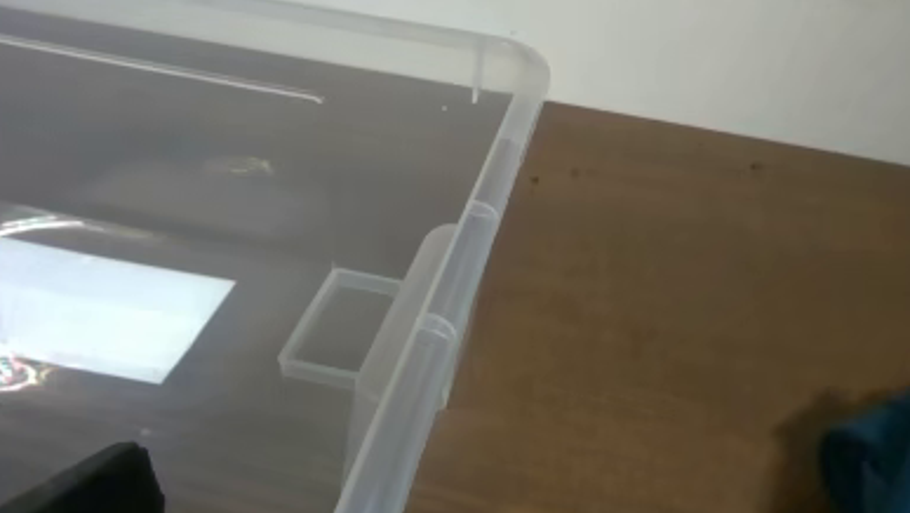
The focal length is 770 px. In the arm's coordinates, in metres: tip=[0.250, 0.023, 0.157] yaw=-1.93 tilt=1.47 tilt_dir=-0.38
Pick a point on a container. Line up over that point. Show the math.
Container: pixel (144, 187)
Spot straight below the gripper: below the picture
Offset right in the picture ≈ -0.175 m
Offset up in the picture ≈ 0.270 m
Picture right, in the arm's axes = (cos(yaw), sin(yaw)) = (cos(-1.93), sin(-1.93)) = (-0.352, -0.936)
Picture up, in the arm's axes = (-sin(yaw), cos(yaw)) = (0.936, -0.352)
Move = offset right × picture right + offset up × picture up = -0.175 × (-0.352, -0.936) + 0.270 × (0.936, -0.352) = (0.314, 0.069) m
Goal = tip + move = (0.250, 0.023) + (0.314, 0.069) = (0.564, 0.092) m
Distance to move = √(0.314² + 0.069²) = 0.321 m
Lined up before moving (within 0.02 m)? 0.321 ≥ 0.02, so no
